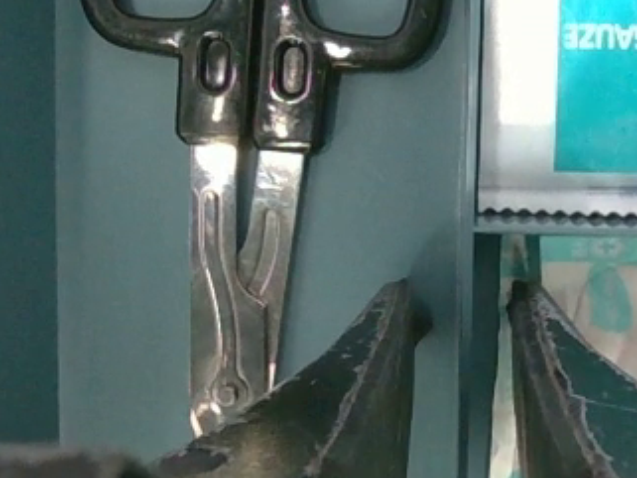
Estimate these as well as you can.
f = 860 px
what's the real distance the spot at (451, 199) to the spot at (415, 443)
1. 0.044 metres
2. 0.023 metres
1
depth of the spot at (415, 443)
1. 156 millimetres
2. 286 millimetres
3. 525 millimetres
1
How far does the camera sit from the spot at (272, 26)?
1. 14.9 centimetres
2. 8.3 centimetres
1
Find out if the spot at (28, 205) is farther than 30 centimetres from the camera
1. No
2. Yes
1
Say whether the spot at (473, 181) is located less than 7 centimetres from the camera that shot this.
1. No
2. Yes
1
